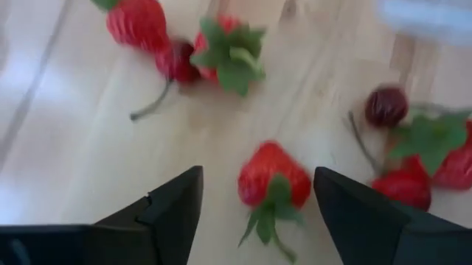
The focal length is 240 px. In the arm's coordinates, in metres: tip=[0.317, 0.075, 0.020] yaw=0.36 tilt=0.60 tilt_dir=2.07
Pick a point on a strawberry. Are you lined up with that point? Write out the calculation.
Strawberry: at (273, 177)
Going straight down, the gripper lands at: (260, 176)
Error right in the picture ≈ 0.006 m
Error up in the picture ≈ -0.001 m
Picture right, in the arm's axes = (cos(yaw), sin(yaw)) = (cos(0.36), sin(0.36)) = (0.936, 0.352)
Picture up, in the arm's axes = (-sin(yaw), cos(yaw)) = (-0.352, 0.936)
Move = error right × picture right + error up × picture up = 0.006 × (0.936, 0.352) + (-0.001) × (-0.352, 0.936) = (0.006, 0.001) m
Target = tip + move = (0.317, 0.075) + (0.006, 0.001) = (0.323, 0.076) m
Length of the move = √(0.006² + 0.001²) = 0.006 m
Lined up (within 0.02 m)? 0.006 < 0.02, so yes
